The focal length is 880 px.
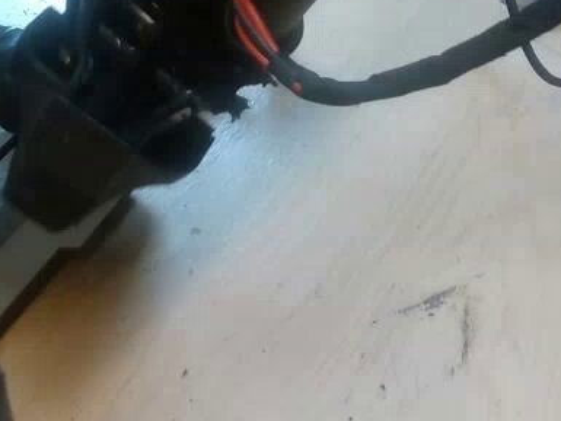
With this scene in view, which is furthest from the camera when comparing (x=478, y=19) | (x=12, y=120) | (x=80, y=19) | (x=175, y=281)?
(x=478, y=19)

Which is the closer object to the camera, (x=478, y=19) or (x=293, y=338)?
(x=293, y=338)

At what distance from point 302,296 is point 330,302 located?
0.01 m

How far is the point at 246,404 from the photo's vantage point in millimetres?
368

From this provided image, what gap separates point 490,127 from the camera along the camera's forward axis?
19.84 inches

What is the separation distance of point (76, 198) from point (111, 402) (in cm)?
12.0

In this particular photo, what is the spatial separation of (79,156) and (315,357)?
163mm

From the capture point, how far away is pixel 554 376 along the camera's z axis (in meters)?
0.38

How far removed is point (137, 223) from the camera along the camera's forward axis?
439 millimetres

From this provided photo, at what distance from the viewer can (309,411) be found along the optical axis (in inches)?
14.44

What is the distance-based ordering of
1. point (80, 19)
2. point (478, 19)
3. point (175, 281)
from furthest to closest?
1. point (478, 19)
2. point (175, 281)
3. point (80, 19)

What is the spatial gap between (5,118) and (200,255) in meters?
0.16

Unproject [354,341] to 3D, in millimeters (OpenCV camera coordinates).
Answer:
(33, 59, 393)

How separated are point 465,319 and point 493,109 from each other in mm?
161

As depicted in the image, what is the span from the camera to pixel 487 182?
471 mm

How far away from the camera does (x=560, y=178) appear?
475 mm

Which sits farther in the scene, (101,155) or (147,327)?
(147,327)

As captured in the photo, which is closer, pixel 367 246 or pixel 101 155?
pixel 101 155

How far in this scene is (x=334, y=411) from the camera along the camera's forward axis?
0.37 meters

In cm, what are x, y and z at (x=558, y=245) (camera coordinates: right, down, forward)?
(13.9, 1.7, 44.0)

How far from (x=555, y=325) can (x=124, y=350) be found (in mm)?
194

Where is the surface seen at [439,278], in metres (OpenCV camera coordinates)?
(0.076, 0.033, 0.422)

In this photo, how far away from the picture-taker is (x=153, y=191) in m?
0.46
